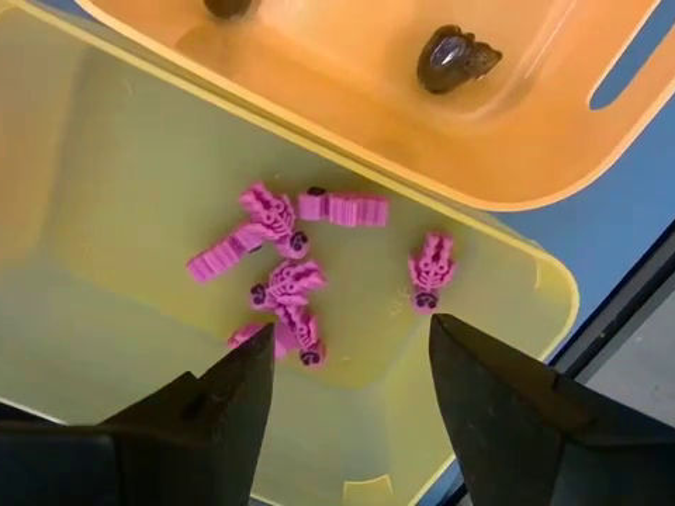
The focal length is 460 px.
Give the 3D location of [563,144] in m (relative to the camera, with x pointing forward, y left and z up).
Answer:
(0.133, -0.063, 0.030)

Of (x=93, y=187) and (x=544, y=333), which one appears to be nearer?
(x=544, y=333)

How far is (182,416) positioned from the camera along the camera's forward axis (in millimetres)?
59

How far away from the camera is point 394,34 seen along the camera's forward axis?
15.7 cm

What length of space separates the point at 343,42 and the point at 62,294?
15.6 cm

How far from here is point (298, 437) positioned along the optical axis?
0.649ft

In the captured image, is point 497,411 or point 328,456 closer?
point 497,411

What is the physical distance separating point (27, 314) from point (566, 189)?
0.20 metres

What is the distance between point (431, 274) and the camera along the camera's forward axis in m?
0.19

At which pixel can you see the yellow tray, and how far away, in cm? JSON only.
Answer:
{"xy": [16, 253], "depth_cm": 17.9}

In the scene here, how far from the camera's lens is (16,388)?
150mm

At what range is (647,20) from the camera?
12.8 cm

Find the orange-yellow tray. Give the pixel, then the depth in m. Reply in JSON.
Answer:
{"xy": [380, 97], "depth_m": 0.163}

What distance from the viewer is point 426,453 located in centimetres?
16.6

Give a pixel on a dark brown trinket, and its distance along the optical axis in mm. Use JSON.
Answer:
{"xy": [457, 59], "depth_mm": 148}

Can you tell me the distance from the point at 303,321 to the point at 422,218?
66 millimetres

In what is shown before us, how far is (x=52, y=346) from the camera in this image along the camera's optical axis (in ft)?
0.56

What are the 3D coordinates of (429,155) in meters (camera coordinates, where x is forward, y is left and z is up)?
(0.144, -0.028, 0.030)

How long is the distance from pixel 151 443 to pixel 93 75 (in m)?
0.17

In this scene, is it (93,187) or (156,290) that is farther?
(156,290)
